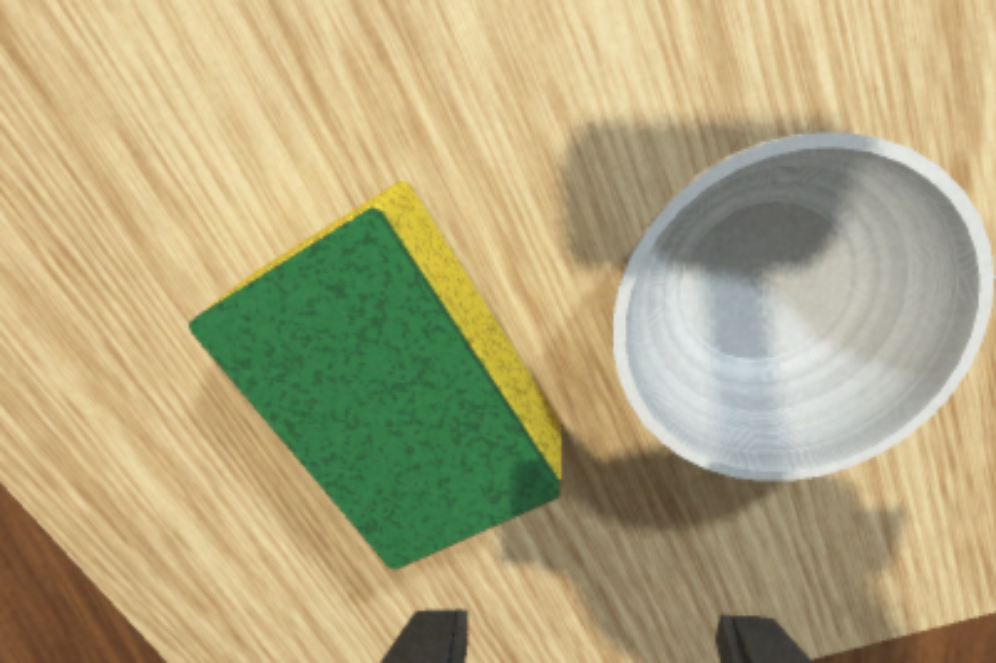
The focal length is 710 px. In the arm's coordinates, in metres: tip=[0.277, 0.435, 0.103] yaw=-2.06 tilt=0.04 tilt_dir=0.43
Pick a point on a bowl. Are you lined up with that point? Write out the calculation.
Bowl: at (803, 306)
Going straight down, the gripper lands at: (581, 337)
Offset right in the image: about 0.061 m
Offset up in the image: about 0.012 m
Image right, in the arm's axes = (cos(yaw), sin(yaw)) = (cos(-2.06), sin(-2.06)) = (-0.470, -0.883)
Image up, in the arm's axes = (-sin(yaw), cos(yaw)) = (0.883, -0.470)
Move = offset right * image right + offset up * image up = 0.061 * (-0.470, -0.883) + 0.012 * (0.883, -0.470) = (-0.018, -0.060) m
New position = tip + move = (0.277, 0.435) + (-0.018, -0.060) = (0.259, 0.375) m
Distance to move = sqrt((-0.018)^2 + (-0.060)^2) = 0.063 m
Lined up (within 0.02 m)? 0.063 >= 0.02, so no
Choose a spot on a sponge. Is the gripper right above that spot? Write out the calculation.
Sponge: at (391, 381)
Going straight down, the gripper lands at: (581, 337)
Offset right in the image: about -0.048 m
Offset up in the image: about 0.003 m
Image right, in the arm's axes = (cos(yaw), sin(yaw)) = (cos(-2.06), sin(-2.06)) = (-0.470, -0.883)
Image up, in the arm's axes = (-sin(yaw), cos(yaw)) = (0.883, -0.470)
Move = offset right * image right + offset up * image up = -0.048 * (-0.470, -0.883) + 0.003 * (0.883, -0.470) = (0.025, 0.041) m
New position = tip + move = (0.277, 0.435) + (0.025, 0.041) = (0.302, 0.476) m
Distance to move = sqrt(0.025^2 + 0.041^2) = 0.048 m
Lined up (within 0.02 m)? 0.048 >= 0.02, so no
